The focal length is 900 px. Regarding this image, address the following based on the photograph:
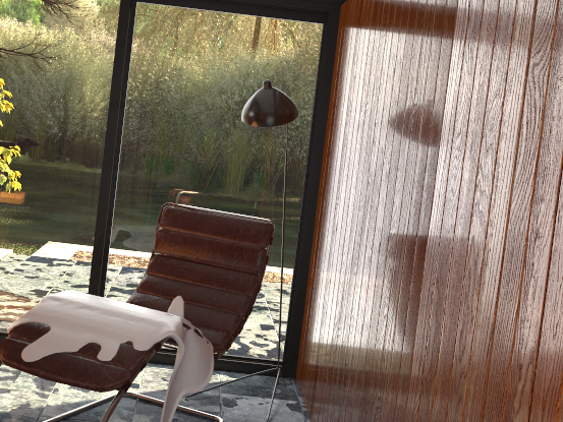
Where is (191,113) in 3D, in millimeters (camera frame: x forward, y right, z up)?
(4687, -469, 512)

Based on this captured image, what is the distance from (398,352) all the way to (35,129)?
2.65 metres

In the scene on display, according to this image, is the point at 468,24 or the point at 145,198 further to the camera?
the point at 145,198

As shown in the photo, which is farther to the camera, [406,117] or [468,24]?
[406,117]

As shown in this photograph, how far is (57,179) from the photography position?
4.62m

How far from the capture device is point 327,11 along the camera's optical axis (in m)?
4.64

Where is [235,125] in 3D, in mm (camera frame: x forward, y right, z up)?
(4715, -241, 449)

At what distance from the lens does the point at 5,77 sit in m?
4.55

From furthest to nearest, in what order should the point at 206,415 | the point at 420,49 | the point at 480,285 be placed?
the point at 206,415 > the point at 420,49 > the point at 480,285

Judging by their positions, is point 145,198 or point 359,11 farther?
point 145,198

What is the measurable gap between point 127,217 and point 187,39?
99 cm

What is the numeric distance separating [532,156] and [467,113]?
473 millimetres

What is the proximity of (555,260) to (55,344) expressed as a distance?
2.15m

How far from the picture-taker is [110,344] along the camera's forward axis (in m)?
3.24

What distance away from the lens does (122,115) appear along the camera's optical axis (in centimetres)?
465

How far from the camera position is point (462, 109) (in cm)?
225

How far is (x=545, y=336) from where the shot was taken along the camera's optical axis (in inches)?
63.4

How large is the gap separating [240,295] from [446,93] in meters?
1.85

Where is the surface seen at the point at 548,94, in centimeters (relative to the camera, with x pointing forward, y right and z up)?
(170, 49, 22)

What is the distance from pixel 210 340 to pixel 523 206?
2.27 m

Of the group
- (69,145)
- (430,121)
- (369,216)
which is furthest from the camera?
(69,145)

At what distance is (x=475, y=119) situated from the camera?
83.9 inches

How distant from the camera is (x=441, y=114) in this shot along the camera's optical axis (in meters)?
2.44
